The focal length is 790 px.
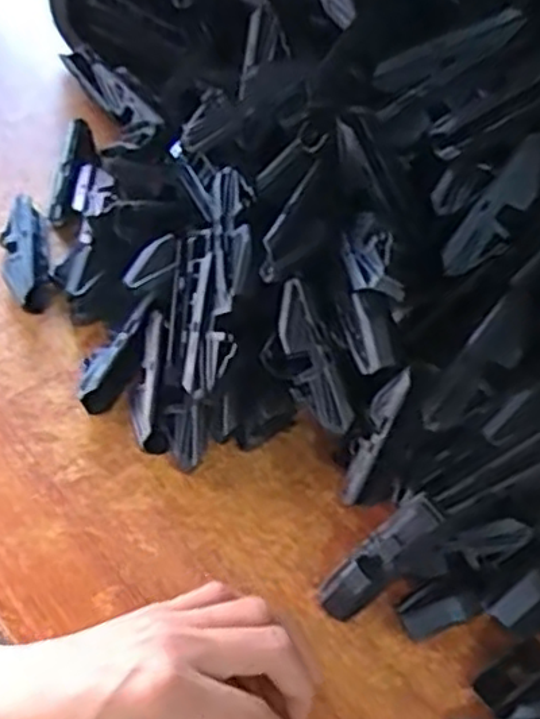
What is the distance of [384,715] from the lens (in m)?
0.343

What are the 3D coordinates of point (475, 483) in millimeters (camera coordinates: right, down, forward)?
(89, 54, 341)

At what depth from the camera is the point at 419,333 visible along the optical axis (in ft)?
1.206

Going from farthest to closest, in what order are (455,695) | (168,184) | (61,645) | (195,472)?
(168,184)
(195,472)
(455,695)
(61,645)

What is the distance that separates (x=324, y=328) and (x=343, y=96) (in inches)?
4.37

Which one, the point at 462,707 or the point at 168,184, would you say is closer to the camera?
the point at 462,707

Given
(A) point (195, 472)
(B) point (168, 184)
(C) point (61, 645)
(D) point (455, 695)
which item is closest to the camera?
(C) point (61, 645)

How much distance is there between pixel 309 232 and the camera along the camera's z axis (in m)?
0.349

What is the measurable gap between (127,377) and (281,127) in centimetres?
15.0

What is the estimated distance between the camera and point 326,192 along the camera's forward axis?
1.169 feet

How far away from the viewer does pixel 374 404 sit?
1.124ft

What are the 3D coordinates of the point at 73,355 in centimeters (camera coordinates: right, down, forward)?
(-10.5, -0.2, 41.9)

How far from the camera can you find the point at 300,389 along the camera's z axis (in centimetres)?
35.5

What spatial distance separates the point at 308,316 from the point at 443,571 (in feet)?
0.430

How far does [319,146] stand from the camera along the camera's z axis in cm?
37.2

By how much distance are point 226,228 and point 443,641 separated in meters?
0.219

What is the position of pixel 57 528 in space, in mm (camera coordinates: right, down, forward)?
(-100, 80, 370)

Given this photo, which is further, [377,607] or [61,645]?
[377,607]

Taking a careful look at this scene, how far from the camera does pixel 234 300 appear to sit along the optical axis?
0.368m

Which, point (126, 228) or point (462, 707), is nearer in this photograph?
point (462, 707)

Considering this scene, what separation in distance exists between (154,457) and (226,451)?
36mm

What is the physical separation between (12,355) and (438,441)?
22.4 centimetres

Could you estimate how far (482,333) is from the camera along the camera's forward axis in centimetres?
33.4
